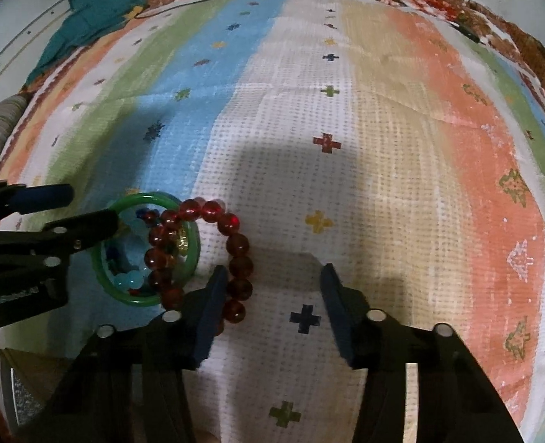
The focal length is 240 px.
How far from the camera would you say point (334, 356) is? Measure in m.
0.105
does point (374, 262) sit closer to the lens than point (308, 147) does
yes
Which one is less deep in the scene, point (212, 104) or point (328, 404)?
point (328, 404)
